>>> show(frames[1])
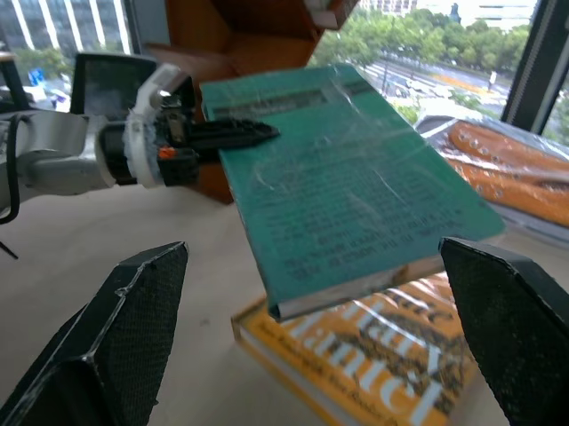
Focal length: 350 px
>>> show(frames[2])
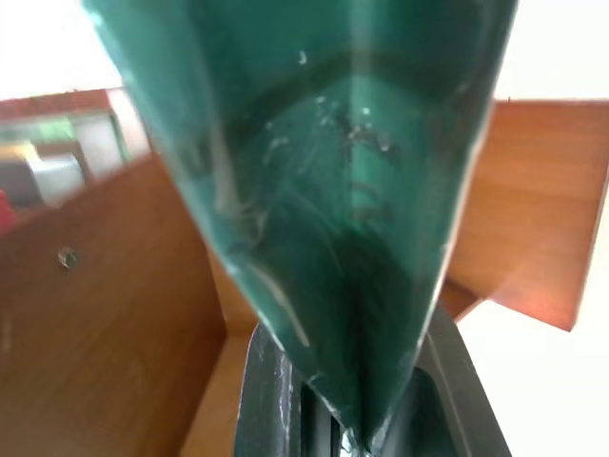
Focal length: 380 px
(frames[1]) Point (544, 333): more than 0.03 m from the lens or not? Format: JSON {"result": true}
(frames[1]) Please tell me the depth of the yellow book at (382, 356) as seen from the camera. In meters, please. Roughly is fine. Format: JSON {"result_m": 0.25}
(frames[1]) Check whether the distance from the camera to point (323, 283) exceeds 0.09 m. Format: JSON {"result": true}
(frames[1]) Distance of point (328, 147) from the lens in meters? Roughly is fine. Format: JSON {"result_m": 0.27}
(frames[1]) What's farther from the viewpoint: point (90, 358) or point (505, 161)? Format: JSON {"result": "point (505, 161)"}
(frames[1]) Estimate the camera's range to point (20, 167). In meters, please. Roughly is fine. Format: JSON {"result_m": 0.28}
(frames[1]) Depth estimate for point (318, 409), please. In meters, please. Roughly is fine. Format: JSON {"result_m": 0.23}
